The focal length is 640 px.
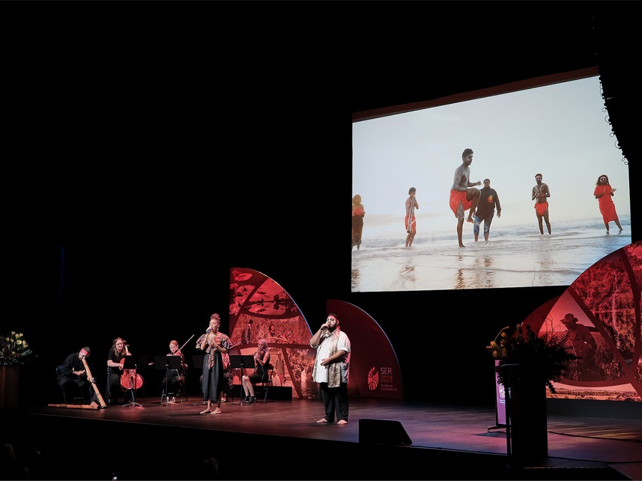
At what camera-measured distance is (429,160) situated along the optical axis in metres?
11.4

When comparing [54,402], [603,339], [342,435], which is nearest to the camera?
[342,435]

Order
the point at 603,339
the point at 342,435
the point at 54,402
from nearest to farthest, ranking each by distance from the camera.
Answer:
the point at 342,435
the point at 603,339
the point at 54,402

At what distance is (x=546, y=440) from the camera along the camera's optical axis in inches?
223

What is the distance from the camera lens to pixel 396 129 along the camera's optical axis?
11906 mm

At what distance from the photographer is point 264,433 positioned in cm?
704

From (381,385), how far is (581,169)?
513cm

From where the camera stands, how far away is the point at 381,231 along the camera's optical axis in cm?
1182

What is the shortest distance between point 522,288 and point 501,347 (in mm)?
4928

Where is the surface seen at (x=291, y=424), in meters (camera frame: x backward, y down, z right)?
(-7.97, 2.30, -0.36)

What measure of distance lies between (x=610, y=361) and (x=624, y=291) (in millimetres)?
998

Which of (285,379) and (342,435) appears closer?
(342,435)

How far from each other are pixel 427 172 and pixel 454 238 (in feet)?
4.25

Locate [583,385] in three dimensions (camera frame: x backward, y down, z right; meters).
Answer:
(-9.14, 2.07, 3.76)

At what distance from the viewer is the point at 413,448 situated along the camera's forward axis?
19.7ft

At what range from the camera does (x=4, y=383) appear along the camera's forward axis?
10.0m

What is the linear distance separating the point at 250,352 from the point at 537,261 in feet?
18.8

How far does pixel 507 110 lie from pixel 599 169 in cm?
190

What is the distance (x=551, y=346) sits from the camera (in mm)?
5914

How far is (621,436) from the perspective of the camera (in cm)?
705

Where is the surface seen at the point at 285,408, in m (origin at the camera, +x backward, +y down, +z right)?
(-10.32, 2.71, -0.58)

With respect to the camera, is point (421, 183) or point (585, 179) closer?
point (585, 179)

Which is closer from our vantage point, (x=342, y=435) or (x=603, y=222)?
(x=342, y=435)
